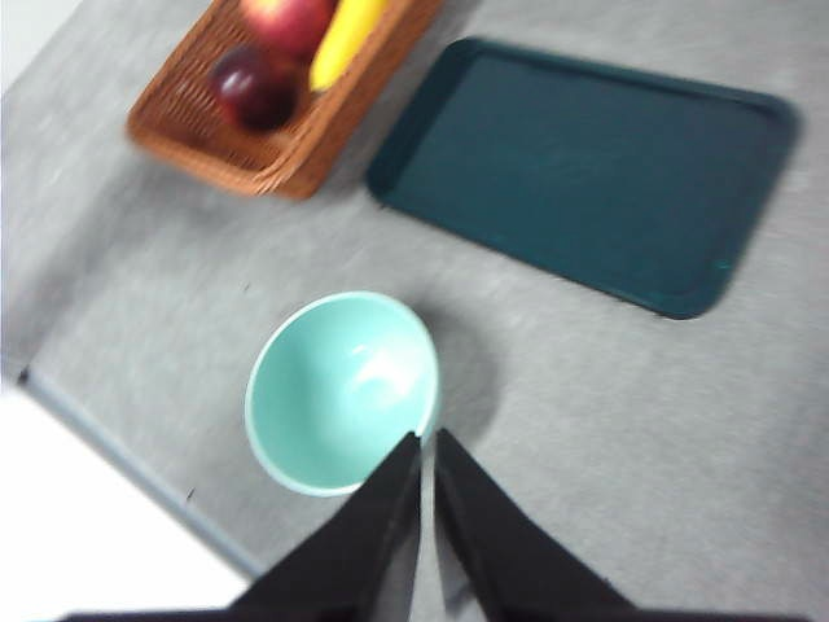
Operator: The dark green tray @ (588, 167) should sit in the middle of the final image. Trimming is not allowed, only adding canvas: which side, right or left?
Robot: right
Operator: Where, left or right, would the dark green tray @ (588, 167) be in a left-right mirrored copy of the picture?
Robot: left
